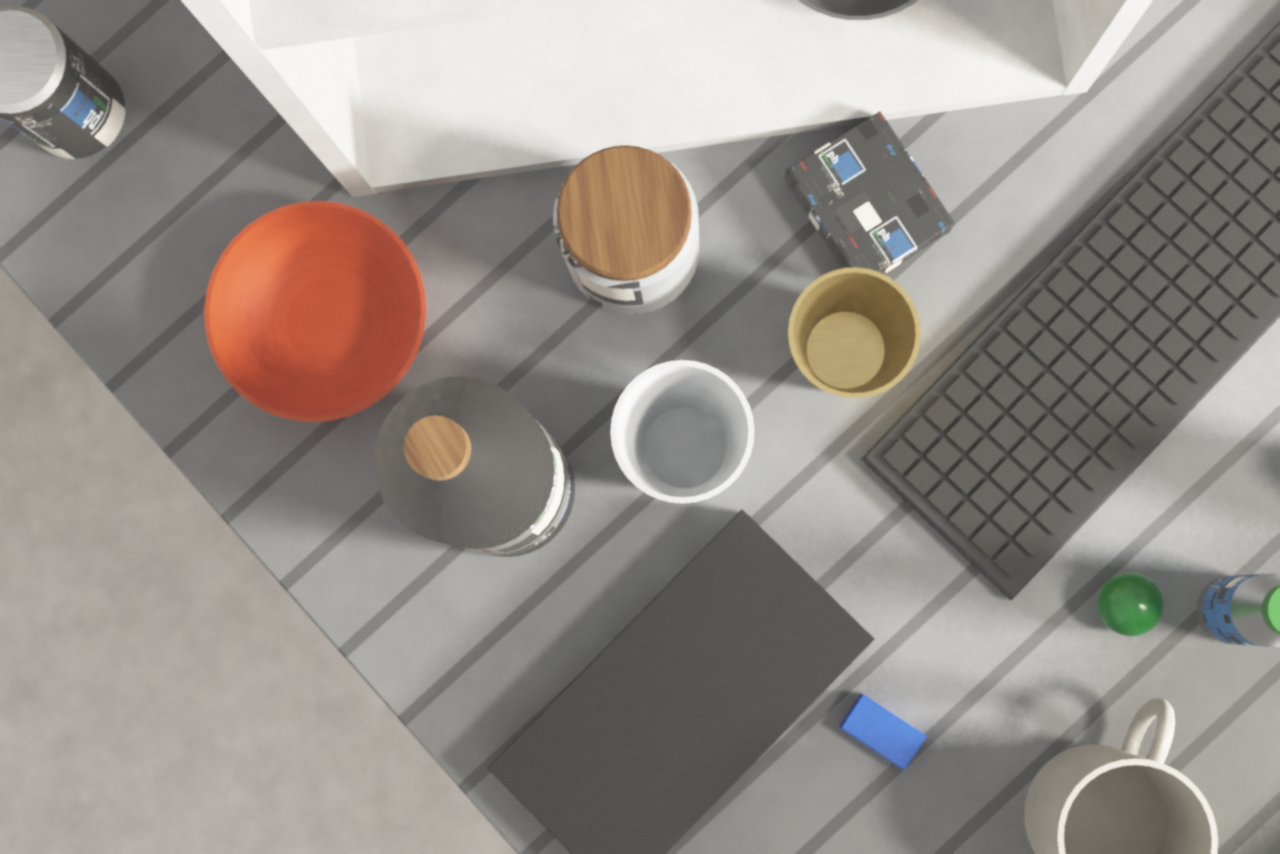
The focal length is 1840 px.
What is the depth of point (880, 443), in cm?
116.7
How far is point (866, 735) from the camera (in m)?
1.15
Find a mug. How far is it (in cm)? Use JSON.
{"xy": [1119, 798], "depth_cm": 114.9}
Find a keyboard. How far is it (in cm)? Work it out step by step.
Location: (1104, 341)
Endpoints: (1070, 240), (1217, 381)
Size in pixels = sqrt((1217 - 1070)**2 + (381 - 240)**2) = 204 px
Physical size ~ 12.9 cm
Distance from the camera = focal length * physical size / size in pixels = 1840 * 12.9 / 204 = 116.4 cm
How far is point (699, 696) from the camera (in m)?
1.14
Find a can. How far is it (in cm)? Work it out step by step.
Location: (55, 87)
Endpoints: (11, 125), (80, 48)
Size in pixels = sqrt((80 - 11)**2 + (125 - 48)**2) = 103 px
Physical size ~ 6.4 cm
Distance from the camera = focal length * physical size / size in pixels = 1840 * 6.4 / 103 = 114.3 cm
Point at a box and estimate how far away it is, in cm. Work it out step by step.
Location: (682, 699)
Endpoints: (553, 834), (808, 574)
Size in pixels = sqrt((808 - 553)**2 + (834 - 574)**2) = 364 px
Physical size ~ 22.4 cm
Distance from the camera = focal length * physical size / size in pixels = 1840 * 22.4 / 364 = 113.2 cm
